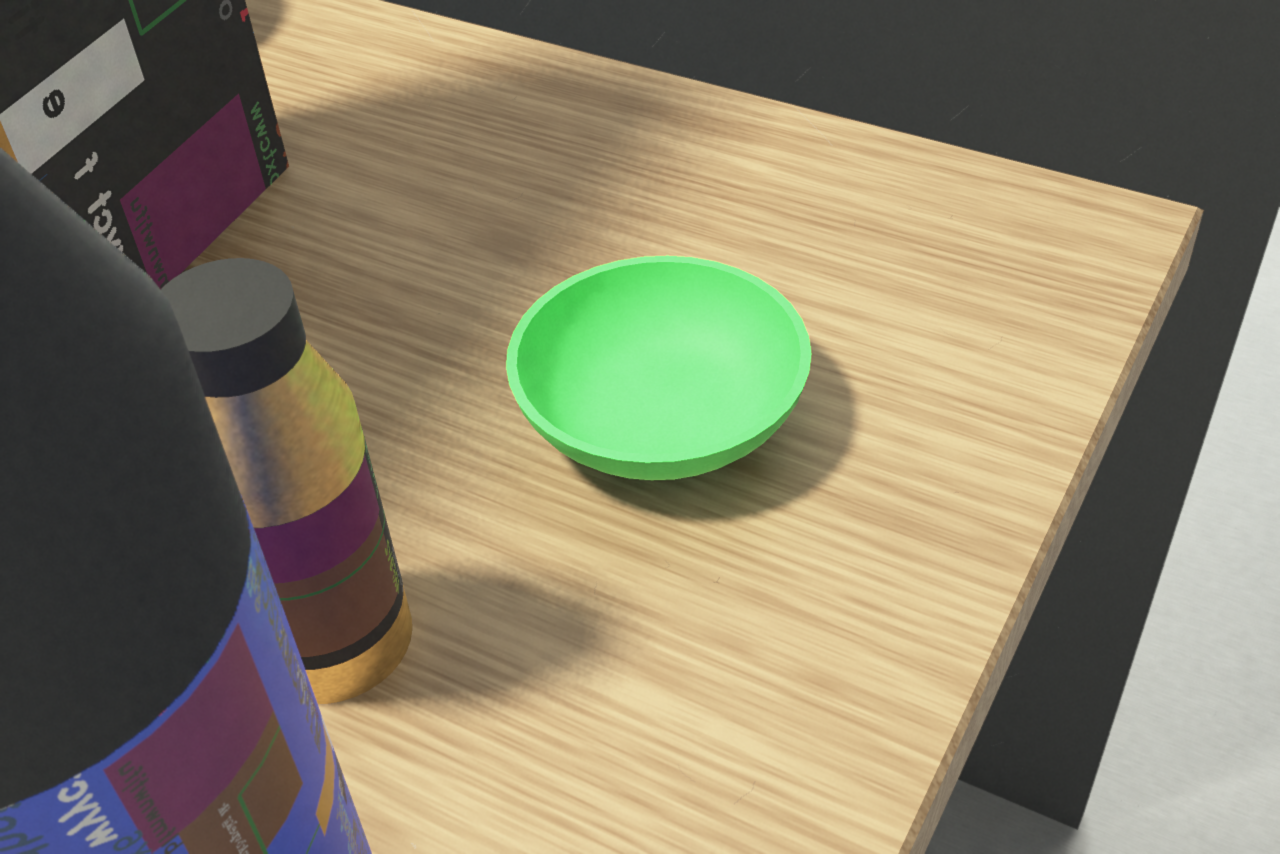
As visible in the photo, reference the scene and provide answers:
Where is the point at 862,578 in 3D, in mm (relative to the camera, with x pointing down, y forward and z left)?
(41, 392, -60)

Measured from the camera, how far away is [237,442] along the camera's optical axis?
0.31m

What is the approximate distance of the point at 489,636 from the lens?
0.39m

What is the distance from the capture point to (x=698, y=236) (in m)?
0.50

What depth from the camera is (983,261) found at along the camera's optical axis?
48.3 cm

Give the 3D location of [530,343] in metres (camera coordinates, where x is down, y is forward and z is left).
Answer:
(-0.025, 0.435, 0.033)

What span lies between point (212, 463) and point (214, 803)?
0.169ft

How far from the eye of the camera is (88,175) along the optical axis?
44.6 centimetres

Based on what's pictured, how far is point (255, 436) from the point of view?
1.018 feet

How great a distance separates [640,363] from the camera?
0.45m

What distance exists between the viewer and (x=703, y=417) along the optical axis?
1.419 feet

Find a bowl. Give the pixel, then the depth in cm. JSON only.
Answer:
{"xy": [659, 366], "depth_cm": 44.9}

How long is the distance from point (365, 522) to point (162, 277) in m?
0.19

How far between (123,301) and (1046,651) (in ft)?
3.60

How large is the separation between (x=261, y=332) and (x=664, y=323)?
0.590 feet

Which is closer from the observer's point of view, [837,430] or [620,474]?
[620,474]

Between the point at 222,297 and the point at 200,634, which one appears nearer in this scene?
the point at 200,634

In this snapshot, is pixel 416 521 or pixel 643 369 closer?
pixel 416 521
